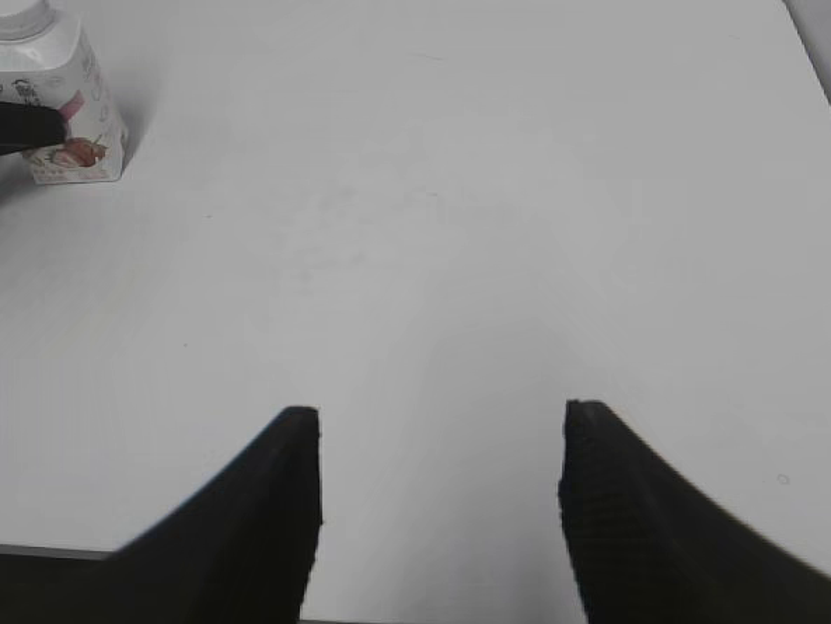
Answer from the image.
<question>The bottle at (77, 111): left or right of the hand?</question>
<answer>Left.</answer>
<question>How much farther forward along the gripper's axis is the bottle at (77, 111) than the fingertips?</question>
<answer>Approx. 31.8 centimeters.</answer>
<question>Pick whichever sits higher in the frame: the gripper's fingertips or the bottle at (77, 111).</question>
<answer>The bottle at (77, 111).</answer>
